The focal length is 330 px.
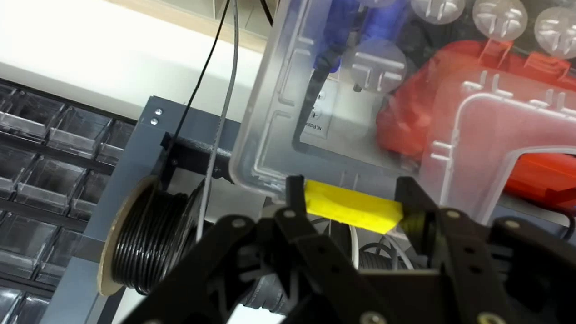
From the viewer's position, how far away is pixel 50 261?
1.333ft

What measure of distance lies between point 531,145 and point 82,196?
481 mm

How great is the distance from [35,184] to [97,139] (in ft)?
0.303

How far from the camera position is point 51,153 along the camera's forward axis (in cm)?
45.1

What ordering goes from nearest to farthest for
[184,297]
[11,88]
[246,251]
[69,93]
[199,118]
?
[184,297] → [246,251] → [199,118] → [11,88] → [69,93]

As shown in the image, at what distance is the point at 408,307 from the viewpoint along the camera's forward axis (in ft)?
0.272

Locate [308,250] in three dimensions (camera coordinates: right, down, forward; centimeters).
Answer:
(0.6, 2.5, 9.5)

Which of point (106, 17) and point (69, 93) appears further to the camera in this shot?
point (106, 17)

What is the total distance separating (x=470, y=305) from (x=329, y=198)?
0.307 feet

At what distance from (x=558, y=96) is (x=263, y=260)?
20.7 centimetres

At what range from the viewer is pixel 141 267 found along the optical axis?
1.014 ft

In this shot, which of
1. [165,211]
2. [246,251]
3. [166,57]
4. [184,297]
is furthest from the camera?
[166,57]

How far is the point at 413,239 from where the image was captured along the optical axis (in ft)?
0.469

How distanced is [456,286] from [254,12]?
55.4 centimetres

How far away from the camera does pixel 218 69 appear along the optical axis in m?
0.588

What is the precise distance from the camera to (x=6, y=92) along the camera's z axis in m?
0.467

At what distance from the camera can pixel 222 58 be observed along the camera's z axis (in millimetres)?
593

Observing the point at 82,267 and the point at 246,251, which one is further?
the point at 82,267

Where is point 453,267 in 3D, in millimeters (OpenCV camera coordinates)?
(44, 28, 89)

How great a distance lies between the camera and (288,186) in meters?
0.151

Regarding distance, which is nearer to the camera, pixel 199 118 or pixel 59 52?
pixel 199 118

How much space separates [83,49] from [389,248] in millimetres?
571

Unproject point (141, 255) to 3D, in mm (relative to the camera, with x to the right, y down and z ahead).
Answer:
(-134, 86, 308)
